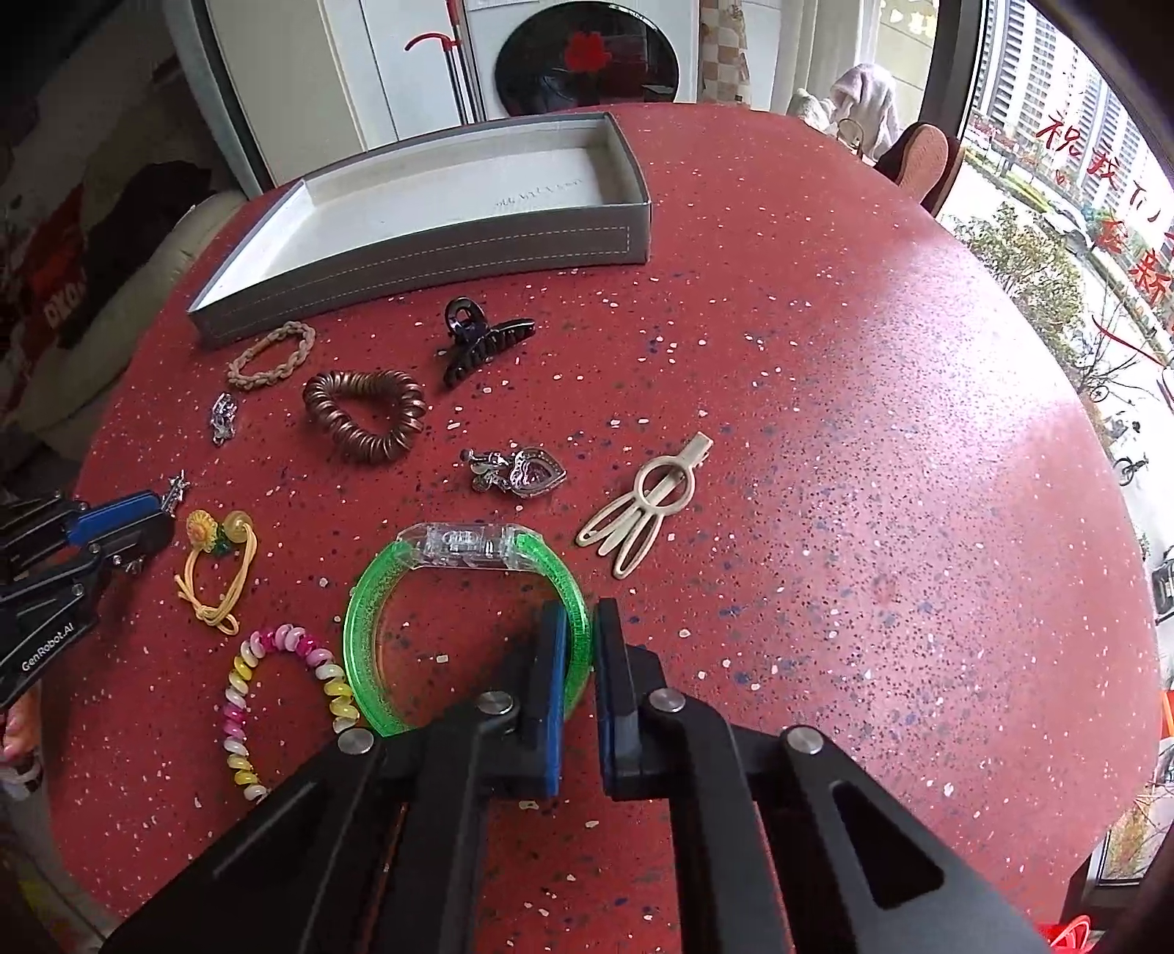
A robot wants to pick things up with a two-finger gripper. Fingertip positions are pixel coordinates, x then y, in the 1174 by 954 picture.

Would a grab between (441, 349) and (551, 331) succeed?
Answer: Yes

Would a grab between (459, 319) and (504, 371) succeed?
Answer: Yes

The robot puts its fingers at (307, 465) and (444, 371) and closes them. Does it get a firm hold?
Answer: Yes

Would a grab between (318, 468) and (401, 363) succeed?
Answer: Yes

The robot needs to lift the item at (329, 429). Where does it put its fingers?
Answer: [[326, 473], [412, 365]]

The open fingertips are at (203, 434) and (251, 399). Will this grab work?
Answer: Yes

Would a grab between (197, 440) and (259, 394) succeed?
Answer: Yes

